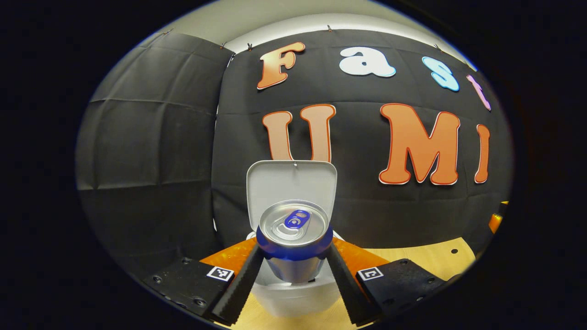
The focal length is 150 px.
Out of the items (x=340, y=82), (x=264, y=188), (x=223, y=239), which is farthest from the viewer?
(x=223, y=239)

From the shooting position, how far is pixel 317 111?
1.670 ft

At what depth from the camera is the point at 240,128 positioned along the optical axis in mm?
686

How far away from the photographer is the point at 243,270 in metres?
0.071

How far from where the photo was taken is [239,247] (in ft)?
0.353

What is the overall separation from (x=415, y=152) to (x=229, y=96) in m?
0.959

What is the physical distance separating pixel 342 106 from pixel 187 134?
2.346 feet

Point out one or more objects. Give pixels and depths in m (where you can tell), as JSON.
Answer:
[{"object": "garbage bin", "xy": [293, 298]}, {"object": "pop can", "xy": [294, 238], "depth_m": 0.096}]

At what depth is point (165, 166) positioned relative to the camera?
46.9cm

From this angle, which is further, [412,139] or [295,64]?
[295,64]

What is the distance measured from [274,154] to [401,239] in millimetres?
744

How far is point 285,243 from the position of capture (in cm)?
9.3

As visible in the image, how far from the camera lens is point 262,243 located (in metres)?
0.103

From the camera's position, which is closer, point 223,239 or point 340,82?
point 340,82

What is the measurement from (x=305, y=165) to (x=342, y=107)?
34.4cm

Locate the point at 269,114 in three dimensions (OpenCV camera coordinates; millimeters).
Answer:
(-102, -272, 625)

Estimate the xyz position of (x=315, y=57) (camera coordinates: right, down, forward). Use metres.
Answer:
(0.116, -0.623, 0.526)

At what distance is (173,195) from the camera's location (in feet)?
1.637
